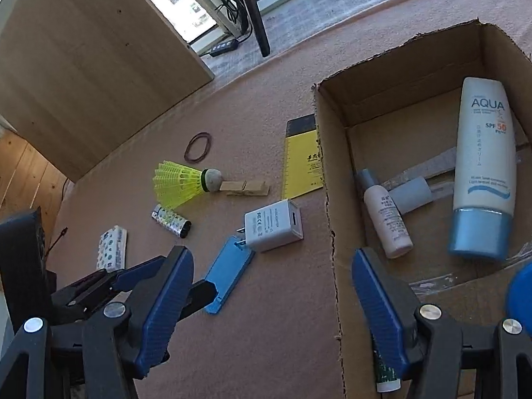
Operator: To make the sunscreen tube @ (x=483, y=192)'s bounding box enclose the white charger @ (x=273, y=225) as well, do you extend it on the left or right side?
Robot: Left
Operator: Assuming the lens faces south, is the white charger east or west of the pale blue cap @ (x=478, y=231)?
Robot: East
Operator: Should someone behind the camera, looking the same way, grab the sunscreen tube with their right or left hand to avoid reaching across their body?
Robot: Right
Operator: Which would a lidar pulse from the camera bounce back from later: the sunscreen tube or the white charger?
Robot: The white charger
